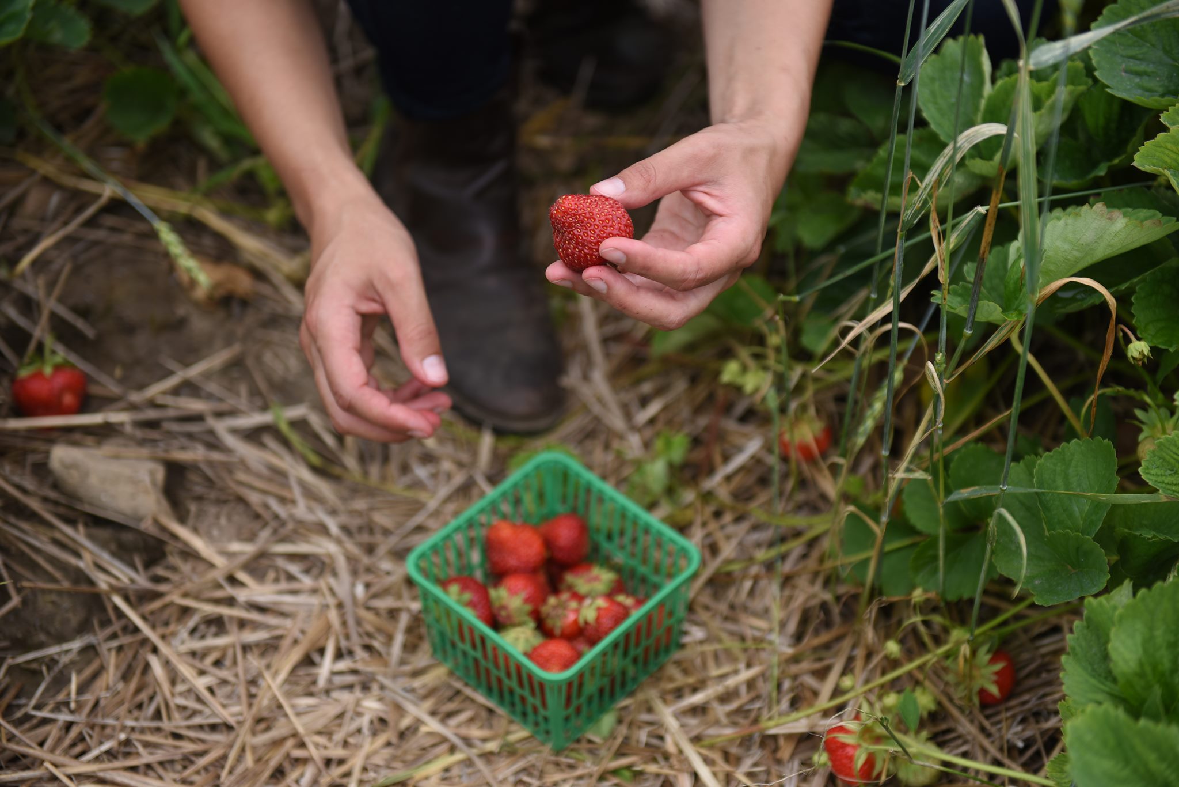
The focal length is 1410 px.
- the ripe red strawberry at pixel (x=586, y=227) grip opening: 3 cm
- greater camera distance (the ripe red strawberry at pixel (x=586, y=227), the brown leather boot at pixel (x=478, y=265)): the brown leather boot
